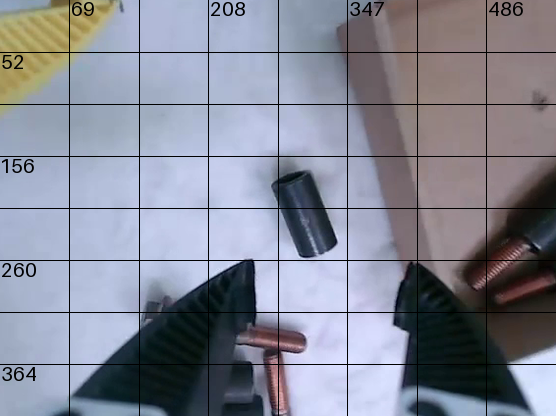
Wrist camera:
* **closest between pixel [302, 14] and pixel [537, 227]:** pixel [302, 14]
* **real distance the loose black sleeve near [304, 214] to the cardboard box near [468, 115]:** 0.088 metres
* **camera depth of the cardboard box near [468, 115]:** 0.198 metres
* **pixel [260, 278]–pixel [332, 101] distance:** 0.082 metres
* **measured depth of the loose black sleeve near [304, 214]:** 0.178 metres
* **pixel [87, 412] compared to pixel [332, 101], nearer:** pixel [87, 412]
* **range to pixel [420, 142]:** 0.196 metres
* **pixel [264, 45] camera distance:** 0.174 metres
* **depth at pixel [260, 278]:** 0.197 metres
